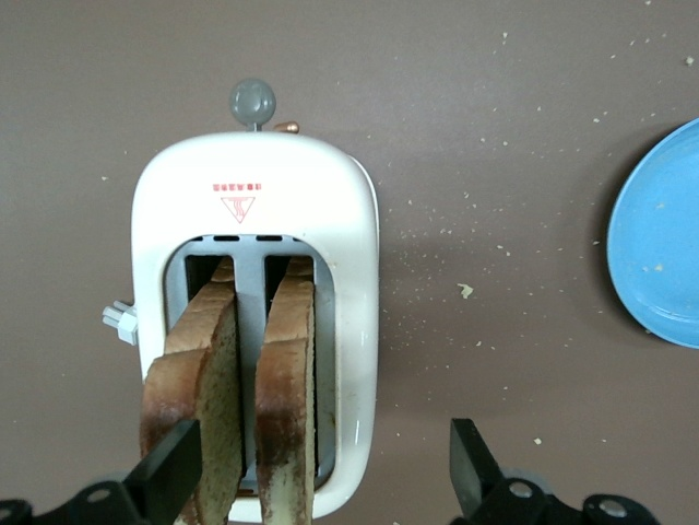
(1) distance camera the white toaster at column 328, row 186
(in cm)
Solution: 20.3
(2) Looking at this photo, would you say the surface at column 624, row 291 is nearer to the camera than the surface at column 323, row 251?
Solution: no
(3) Identify whichever of the surface at column 74, row 319 and the surface at column 676, row 57 lies farther from the camera.
Solution: surface at column 74, row 319
